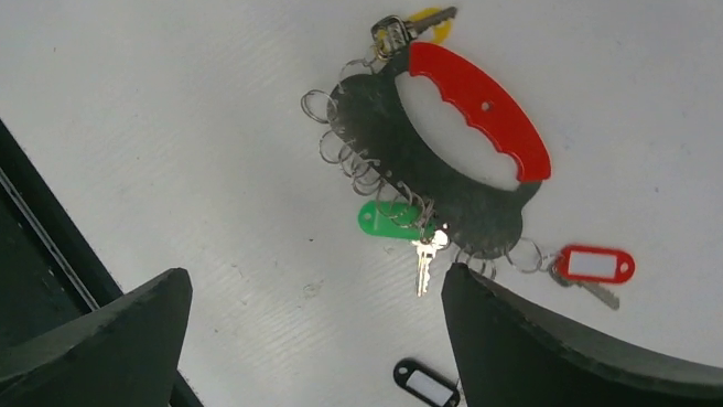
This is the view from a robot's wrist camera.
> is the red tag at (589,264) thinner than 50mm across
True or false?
True.
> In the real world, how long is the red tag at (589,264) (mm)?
Roughly 49mm.
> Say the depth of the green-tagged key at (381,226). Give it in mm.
Roughly 311mm.
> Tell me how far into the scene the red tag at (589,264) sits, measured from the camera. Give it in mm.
Roughly 303mm.
